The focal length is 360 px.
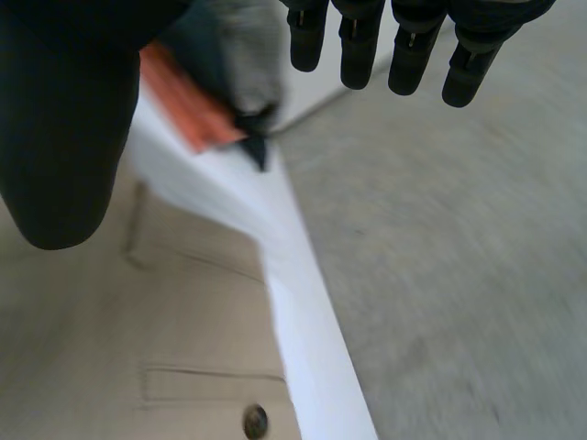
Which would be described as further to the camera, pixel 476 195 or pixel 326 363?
pixel 476 195

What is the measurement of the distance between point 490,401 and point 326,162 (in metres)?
0.530

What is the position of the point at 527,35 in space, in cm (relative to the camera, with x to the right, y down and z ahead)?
(46.0, -35.3, 69.3)

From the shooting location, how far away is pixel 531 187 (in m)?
0.576

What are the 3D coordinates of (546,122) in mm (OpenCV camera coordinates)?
(435, -161, 608)

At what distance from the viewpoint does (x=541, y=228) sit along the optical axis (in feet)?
1.788

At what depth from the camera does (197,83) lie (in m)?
0.459

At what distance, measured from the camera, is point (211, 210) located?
0.430m

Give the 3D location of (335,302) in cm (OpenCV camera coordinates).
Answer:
(8.2, 15.7, 66.1)

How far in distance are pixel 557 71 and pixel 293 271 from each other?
0.587 m

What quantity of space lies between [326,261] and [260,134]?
0.901ft

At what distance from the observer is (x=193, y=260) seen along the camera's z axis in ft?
1.135

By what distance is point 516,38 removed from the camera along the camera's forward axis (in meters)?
0.703

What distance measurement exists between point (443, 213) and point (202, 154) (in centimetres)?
42.1

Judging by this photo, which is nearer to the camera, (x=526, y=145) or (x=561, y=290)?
(x=561, y=290)

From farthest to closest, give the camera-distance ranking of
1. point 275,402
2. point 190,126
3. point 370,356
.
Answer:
1. point 370,356
2. point 190,126
3. point 275,402

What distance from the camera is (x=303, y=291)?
565 millimetres

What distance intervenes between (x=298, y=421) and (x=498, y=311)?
0.349 meters

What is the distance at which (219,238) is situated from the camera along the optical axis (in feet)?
1.353

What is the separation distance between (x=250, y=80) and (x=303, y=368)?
1.253ft

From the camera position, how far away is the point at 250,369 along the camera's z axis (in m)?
0.336

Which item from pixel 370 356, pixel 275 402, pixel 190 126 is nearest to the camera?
pixel 275 402

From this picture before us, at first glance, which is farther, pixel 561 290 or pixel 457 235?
pixel 457 235
